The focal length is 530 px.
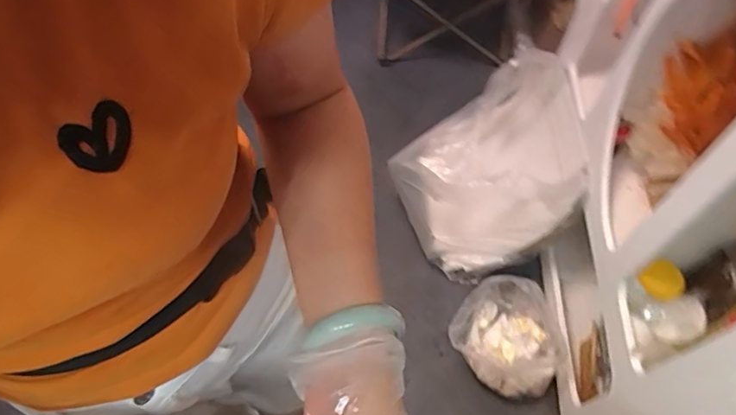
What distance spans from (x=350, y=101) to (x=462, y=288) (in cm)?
117.7

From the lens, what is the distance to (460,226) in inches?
52.98

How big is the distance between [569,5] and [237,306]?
164.9 cm

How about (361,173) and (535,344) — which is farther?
(535,344)

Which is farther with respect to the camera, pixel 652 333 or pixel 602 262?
pixel 602 262

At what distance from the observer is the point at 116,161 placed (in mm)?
201

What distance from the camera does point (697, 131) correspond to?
97.1cm

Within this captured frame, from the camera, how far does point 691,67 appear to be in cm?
98.9

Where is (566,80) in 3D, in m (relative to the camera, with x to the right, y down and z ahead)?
(0.508, -0.325, 1.364)

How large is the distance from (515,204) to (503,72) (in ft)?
1.131

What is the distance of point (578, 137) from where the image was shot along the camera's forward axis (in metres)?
1.278

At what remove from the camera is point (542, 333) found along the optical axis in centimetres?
131.9

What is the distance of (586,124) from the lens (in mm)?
1263

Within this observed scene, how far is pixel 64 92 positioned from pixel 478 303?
4.190ft

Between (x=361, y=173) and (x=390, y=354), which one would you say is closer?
(x=390, y=354)

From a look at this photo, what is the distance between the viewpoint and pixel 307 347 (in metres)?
0.306

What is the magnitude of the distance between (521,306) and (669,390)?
543 millimetres

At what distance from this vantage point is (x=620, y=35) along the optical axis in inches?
49.48

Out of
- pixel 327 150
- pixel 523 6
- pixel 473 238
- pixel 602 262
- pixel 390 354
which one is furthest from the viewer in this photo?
pixel 523 6

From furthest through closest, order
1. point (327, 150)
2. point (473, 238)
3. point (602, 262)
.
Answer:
1. point (473, 238)
2. point (602, 262)
3. point (327, 150)

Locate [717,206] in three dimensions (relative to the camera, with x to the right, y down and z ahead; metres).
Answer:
(0.628, -0.003, 0.968)

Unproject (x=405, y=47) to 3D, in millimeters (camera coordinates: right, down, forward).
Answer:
(140, -601, 1968)

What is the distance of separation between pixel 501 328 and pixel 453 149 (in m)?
0.482
